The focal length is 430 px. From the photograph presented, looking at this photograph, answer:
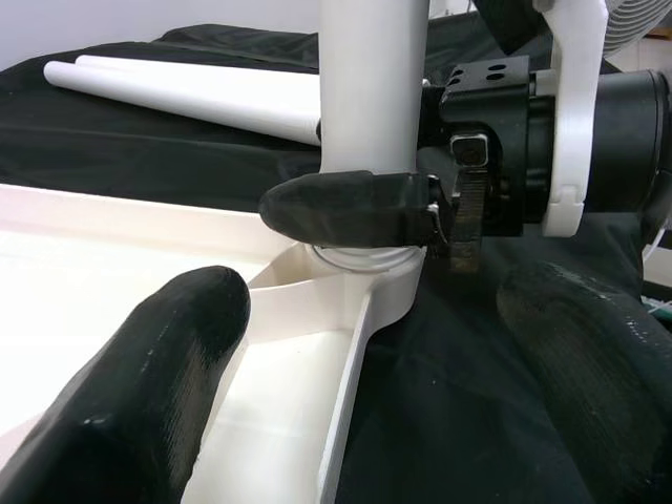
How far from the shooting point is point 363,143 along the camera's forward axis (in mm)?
148

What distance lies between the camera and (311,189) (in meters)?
0.14

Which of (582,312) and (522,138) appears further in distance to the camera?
(522,138)

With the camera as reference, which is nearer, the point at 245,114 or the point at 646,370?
the point at 646,370

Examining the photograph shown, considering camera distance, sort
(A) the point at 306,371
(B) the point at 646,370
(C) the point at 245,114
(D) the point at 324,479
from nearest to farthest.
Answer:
(B) the point at 646,370 → (D) the point at 324,479 → (A) the point at 306,371 → (C) the point at 245,114

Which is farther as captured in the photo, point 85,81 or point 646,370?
point 85,81

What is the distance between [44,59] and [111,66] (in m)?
0.12

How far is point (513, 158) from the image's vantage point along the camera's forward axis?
0.432 feet

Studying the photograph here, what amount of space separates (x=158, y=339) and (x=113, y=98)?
40.6 cm

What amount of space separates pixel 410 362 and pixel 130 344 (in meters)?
0.14

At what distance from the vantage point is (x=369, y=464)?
14.6 cm

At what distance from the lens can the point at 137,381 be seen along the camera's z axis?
0.189 feet

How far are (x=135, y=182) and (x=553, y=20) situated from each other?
0.27 metres

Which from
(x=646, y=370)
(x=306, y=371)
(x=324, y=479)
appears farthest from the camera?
(x=306, y=371)

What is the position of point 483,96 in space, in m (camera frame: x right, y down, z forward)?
(0.044, -0.049, 0.132)

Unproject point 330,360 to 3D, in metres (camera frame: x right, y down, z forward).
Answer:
(-0.004, 0.043, 0.168)

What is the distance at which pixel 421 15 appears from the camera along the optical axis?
13.3 cm

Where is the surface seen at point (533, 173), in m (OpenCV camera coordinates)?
(0.060, -0.024, 0.132)

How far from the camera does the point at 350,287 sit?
16.7 cm

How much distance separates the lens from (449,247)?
128 millimetres

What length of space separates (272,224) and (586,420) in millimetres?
111

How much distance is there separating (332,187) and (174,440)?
0.09 meters

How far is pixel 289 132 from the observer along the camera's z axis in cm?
30.5
